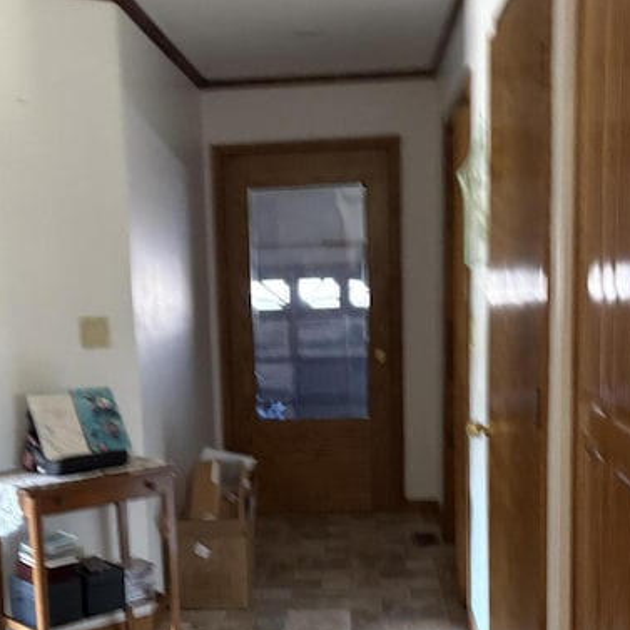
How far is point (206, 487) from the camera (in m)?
4.83
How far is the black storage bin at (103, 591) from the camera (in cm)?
379.5
